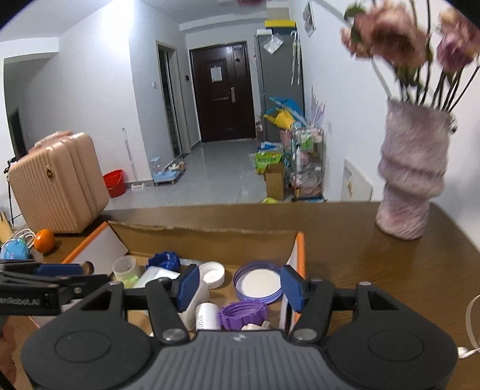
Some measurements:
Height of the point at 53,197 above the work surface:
11.6 centimeters
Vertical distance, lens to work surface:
23.6 centimeters
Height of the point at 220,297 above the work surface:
0.0 centimeters
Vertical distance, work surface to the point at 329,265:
0.0 centimeters
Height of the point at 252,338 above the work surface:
17.5 centimeters
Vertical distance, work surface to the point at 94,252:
5.1 centimeters
